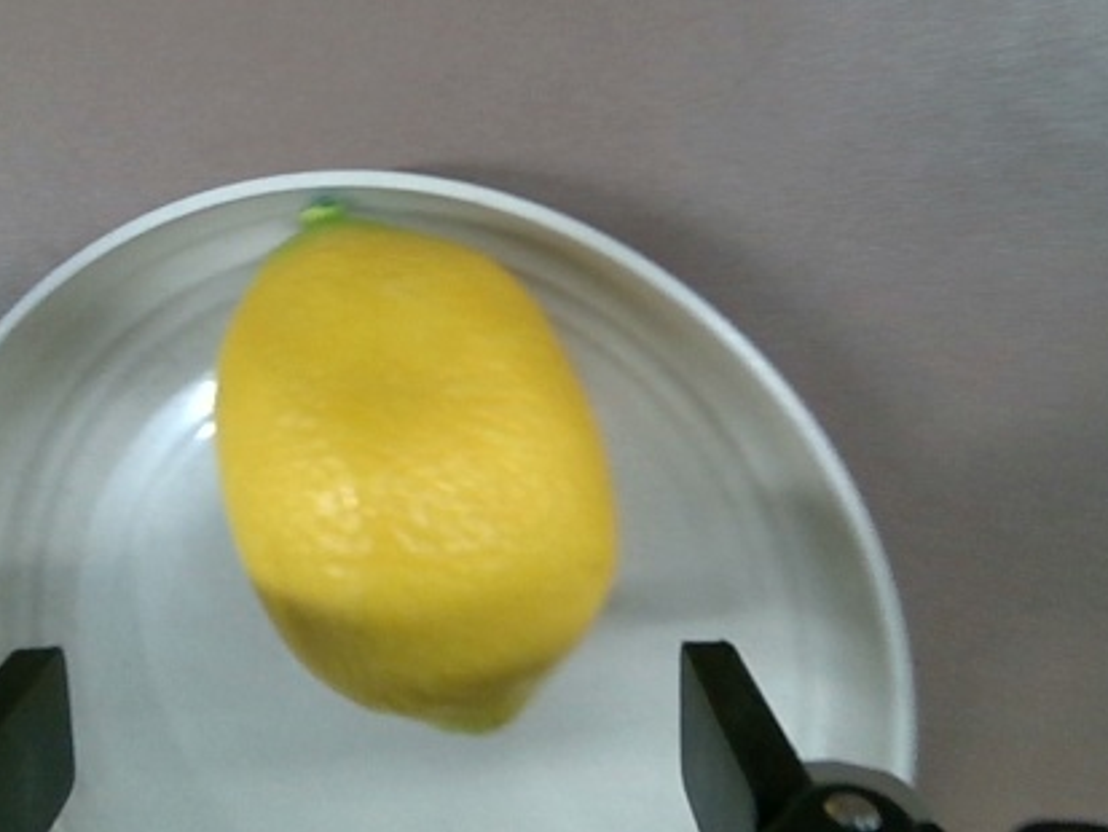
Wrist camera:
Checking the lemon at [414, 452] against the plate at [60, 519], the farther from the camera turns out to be the plate.
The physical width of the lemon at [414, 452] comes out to 6.8 centimeters.
